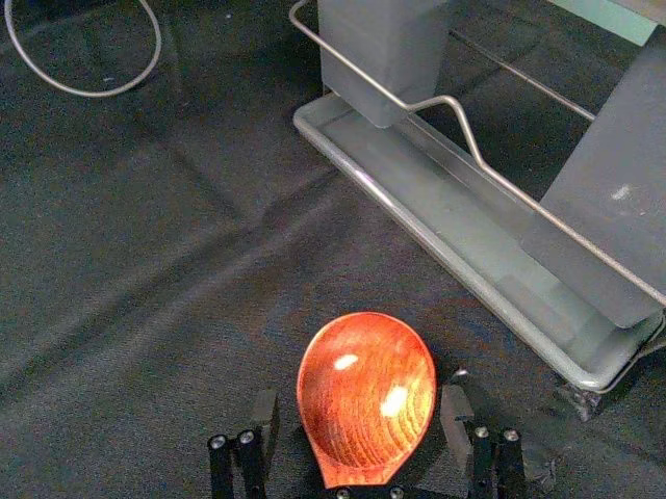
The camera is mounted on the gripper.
1. Which is closer to the camera if you compare point (503, 24) and point (165, 259)?
point (165, 259)
2. What depth does the camera see point (471, 331) at (centimetres)? Digits only.
21.5
3. How far is point (154, 45) away from point (471, 331) (centimetres)? Digits only.
32.9
4. Verify: point (154, 45) has smaller depth from the camera than point (75, 125).
nope
5. What distance is point (534, 264) from the camera at (centimetres)? Digits only.
22.9
6. Camera-to-point (352, 200) range (centimetres)? Digits only.
25.9
